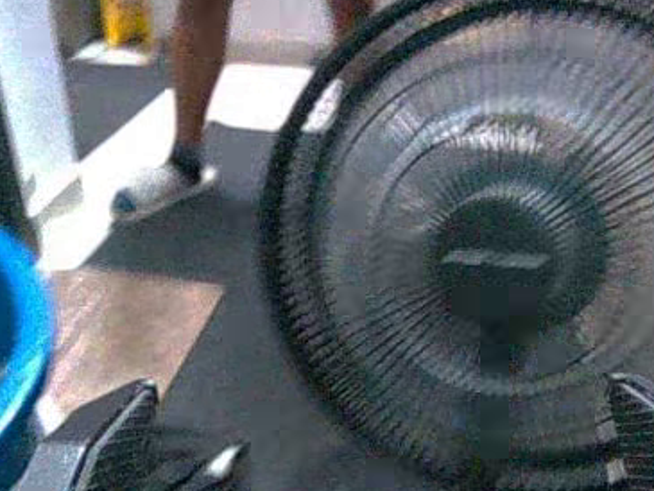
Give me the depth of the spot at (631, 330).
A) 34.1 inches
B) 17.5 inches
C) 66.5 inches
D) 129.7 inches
B
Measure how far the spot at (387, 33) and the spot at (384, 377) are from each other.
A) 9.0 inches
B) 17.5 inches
A
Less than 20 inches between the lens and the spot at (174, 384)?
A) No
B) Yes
A
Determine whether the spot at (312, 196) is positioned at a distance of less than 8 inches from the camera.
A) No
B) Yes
A
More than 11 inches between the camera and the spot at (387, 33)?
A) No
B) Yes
B
